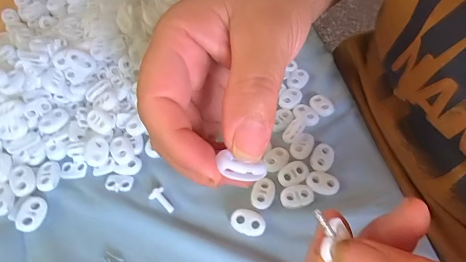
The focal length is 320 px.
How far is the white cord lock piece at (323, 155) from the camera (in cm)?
23.0
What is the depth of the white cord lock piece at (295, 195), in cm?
21.5
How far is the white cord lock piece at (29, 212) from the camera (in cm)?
21.1
